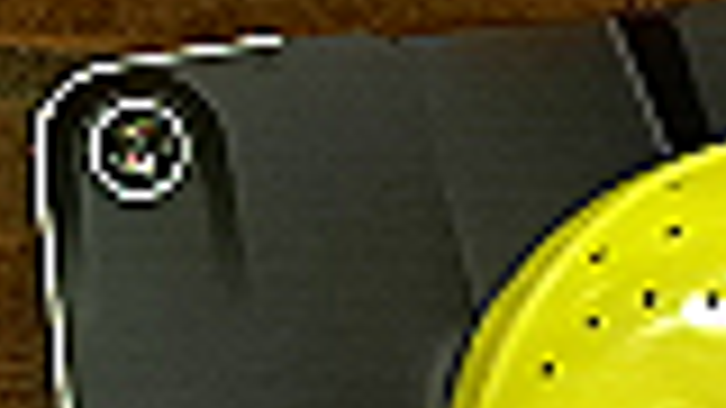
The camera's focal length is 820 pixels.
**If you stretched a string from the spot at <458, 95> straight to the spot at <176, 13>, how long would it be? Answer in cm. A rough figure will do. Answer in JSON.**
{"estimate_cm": 33}

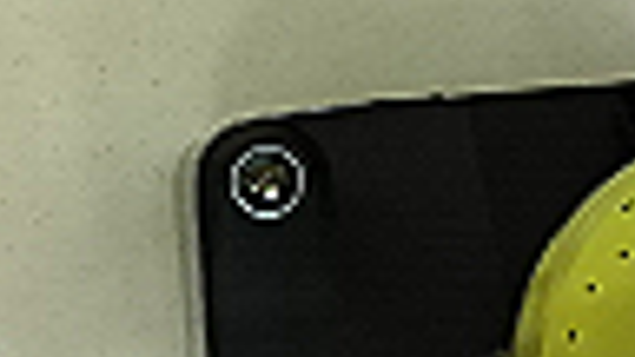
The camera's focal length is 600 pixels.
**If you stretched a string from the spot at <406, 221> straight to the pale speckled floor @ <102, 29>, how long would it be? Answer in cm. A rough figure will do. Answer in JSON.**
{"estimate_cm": 51}

